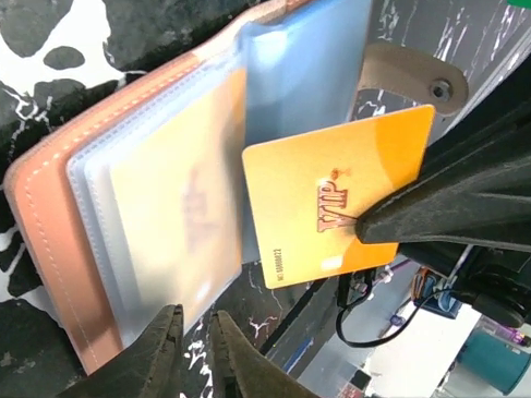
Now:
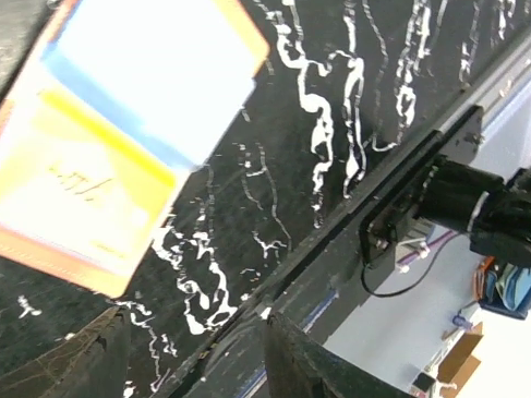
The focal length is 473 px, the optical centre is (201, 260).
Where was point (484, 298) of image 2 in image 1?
[420, 298]
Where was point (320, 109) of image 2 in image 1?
hidden
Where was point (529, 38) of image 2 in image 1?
[508, 56]
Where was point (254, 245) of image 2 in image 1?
[248, 329]
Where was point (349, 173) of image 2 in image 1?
hidden
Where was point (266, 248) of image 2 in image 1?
[259, 326]
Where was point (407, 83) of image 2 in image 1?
hidden
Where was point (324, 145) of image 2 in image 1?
hidden
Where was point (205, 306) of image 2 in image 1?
out of view
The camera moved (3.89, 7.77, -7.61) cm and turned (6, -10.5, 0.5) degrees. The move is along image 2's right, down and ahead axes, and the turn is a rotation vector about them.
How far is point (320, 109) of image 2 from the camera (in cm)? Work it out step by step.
Same point in image 1: hidden, so can't triangulate
Estimated depth ≈ 31.7 cm
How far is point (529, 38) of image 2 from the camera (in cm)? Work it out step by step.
Same point in image 1: (508, 56)
Lens distortion: small
Without the rotation = (508, 56) rotated by (-6, 10.5, -0.5) degrees = (630, 84)
Disparity in x = 630 - 529 = 101 px
Pixels from centre = 630 - 201 = 429 px
Depth = (focal length · move right - pixels from centre · move ahead) / disparity = (473 · 3.89 - 429 · (-7.61)) / 101 = (1839.97 - (-3264.69)) / 101 = 5104.66 / 101 = 50.5 cm
